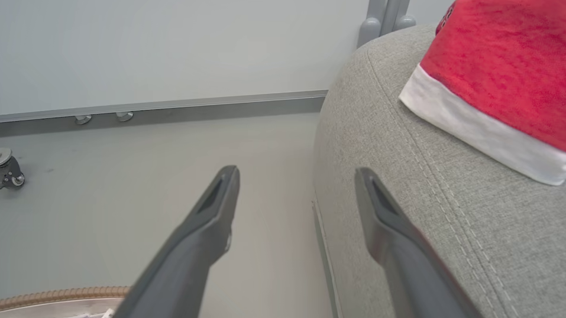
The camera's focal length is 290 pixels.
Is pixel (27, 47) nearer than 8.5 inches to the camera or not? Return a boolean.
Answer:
False
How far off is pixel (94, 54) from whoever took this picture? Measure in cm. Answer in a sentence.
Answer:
The distance from the camera to pixel (94, 54) is 53.7 centimeters.
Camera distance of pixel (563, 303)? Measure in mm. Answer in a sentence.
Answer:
The depth of pixel (563, 303) is 121 millimeters.
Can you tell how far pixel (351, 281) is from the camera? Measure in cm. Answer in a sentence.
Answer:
The range from the camera to pixel (351, 281) is 25.4 centimeters.
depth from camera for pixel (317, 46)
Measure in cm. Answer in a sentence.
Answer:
The distance from the camera to pixel (317, 46) is 57.0 centimeters.
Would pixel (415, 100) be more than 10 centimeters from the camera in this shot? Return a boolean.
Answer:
True
